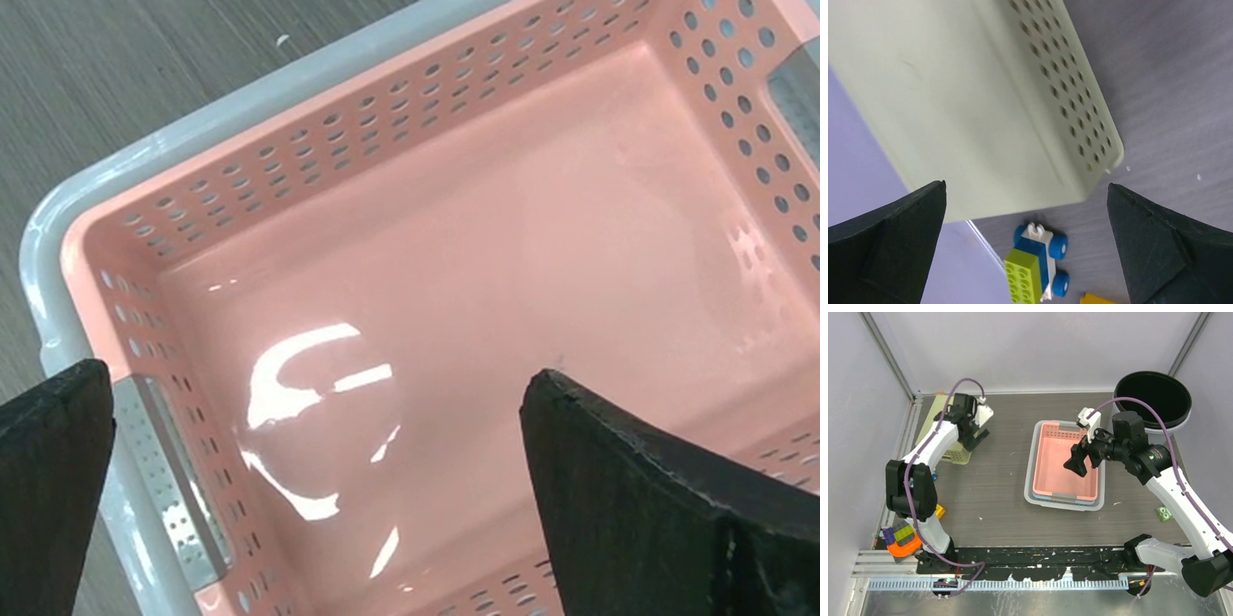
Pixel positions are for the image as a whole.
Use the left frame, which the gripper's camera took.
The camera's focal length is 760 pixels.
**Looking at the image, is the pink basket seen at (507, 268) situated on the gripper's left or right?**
Right.

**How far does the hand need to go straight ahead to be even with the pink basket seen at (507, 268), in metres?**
About 0.163m.

